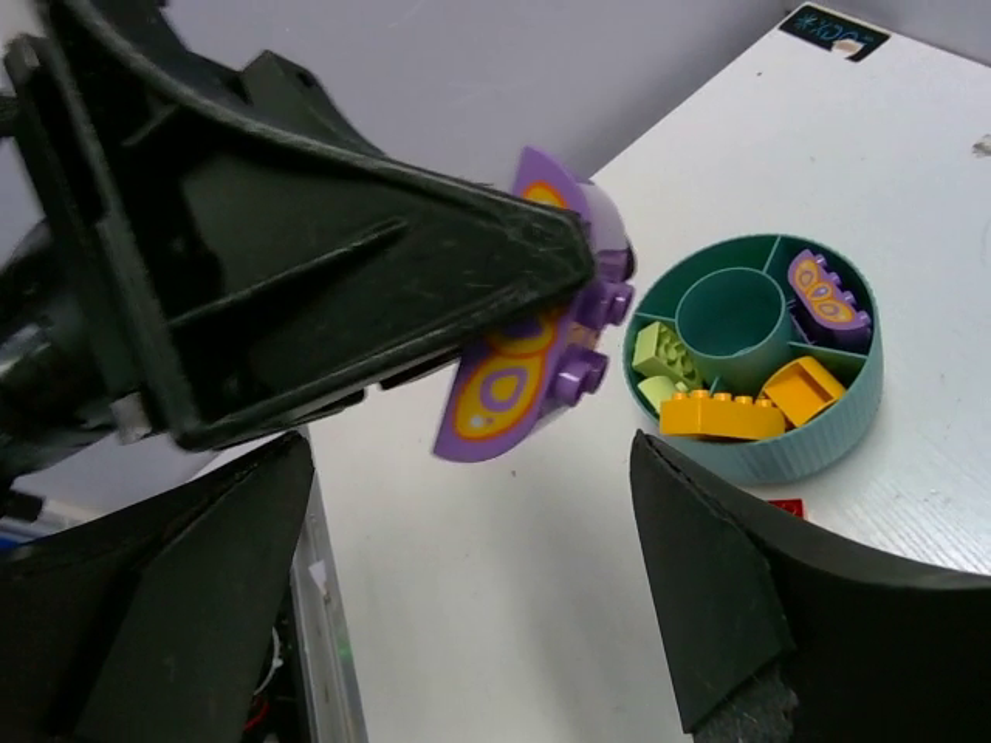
Where should a robot be, left or right of the round teal plastic cup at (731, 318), to push it away from the side edge of the picture it's nearest?
Options: right | left
-> right
Which half, top or bottom, does the purple lego at (827, 313) occupy after the frame is given a three-quarter turn clockwise?
Options: top | bottom
-> top
